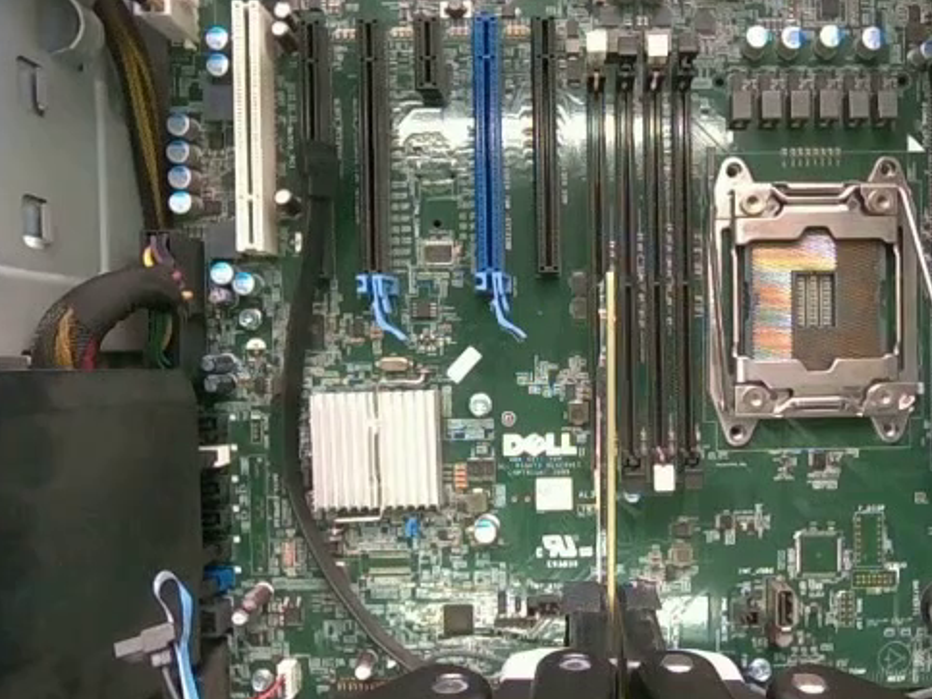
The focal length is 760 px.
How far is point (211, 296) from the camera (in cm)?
26.5
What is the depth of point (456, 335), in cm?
27.6
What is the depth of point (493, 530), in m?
0.28
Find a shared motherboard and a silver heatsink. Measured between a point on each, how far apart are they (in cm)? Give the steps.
Shared motherboard: at (687, 267), depth ≈ 27.4 cm
Silver heatsink: at (375, 441), depth ≈ 26.9 cm
Offset across the image ≈ 12.7 cm
Depth offset = 27.4 - 26.9 = 0.5 cm
Distance = sqrt(offset across the image^2 + depth offset^2) = sqrt(12.7^2 + 0.5^2) = 12.7 cm
